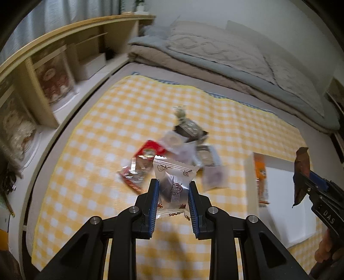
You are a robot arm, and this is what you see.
Query: The checked cloth near column 103, row 137 is how far from the camera?
Result: 323 millimeters
Query: Of the spot at pixel column 98, row 121 and the spot at pixel column 106, row 45, which sits deeper in the scene?
Result: the spot at pixel column 106, row 45
Query: Ranking the spot at pixel column 259, row 145 and the spot at pixel column 216, row 224 by distance from the camera, which comes out farther?
Result: the spot at pixel column 259, row 145
Query: How far would I have to move to get from the spot at pixel column 98, row 121 to the checked cloth near column 103, row 137 in a straight line?
Result: 62 millimeters
Query: How far is the spot at pixel column 216, row 224 to the spot at pixel column 240, row 115?
Result: 505 millimeters
